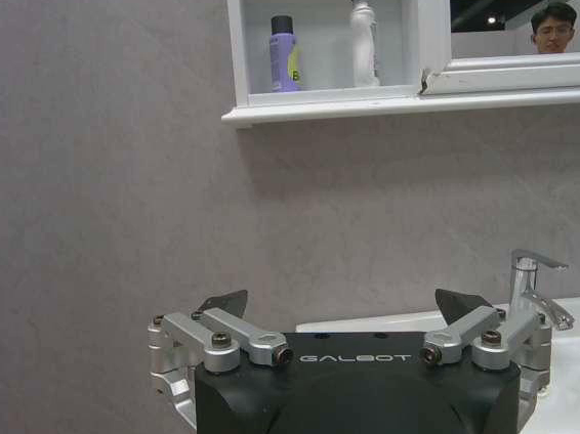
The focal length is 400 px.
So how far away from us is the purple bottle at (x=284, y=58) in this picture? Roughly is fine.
About 61 cm.

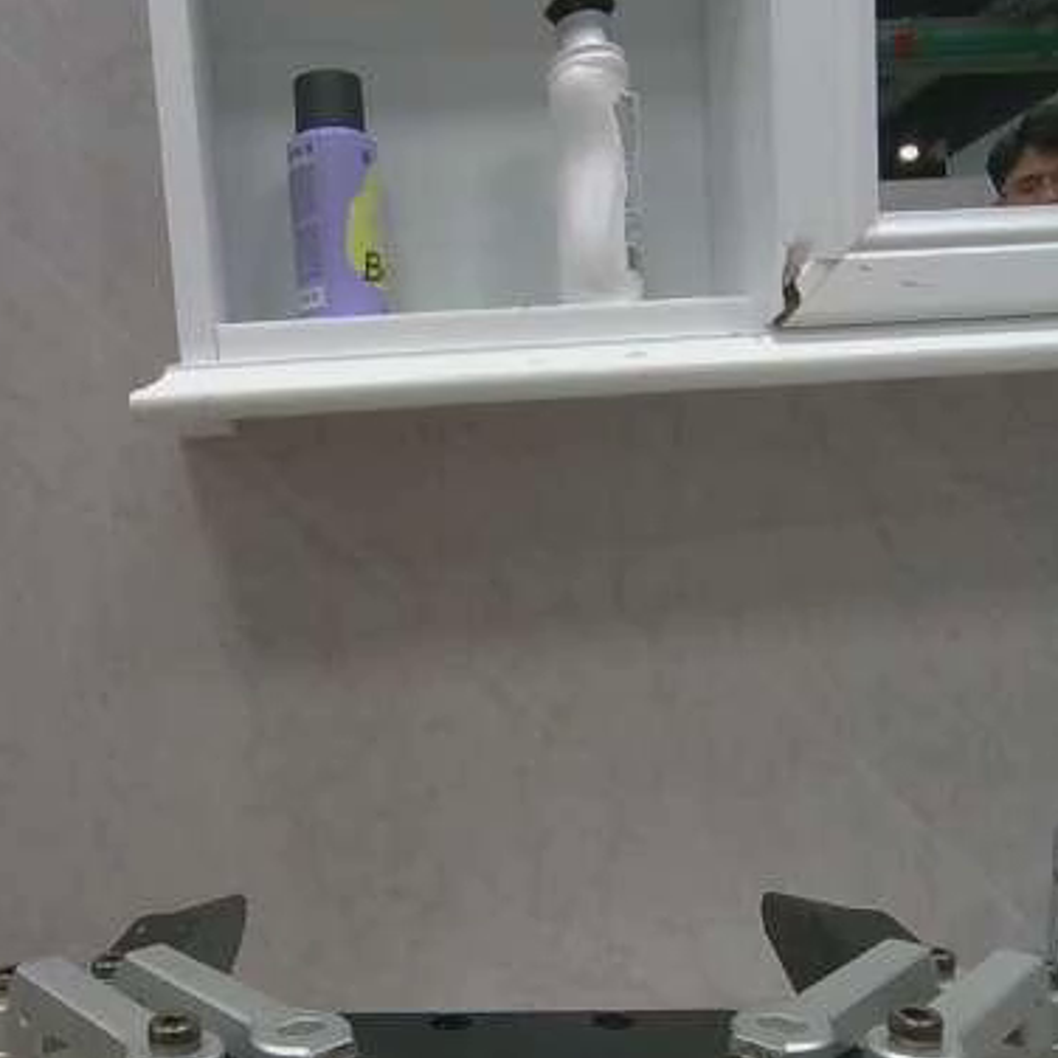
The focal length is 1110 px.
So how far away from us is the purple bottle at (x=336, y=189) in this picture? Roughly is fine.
About 52 cm.

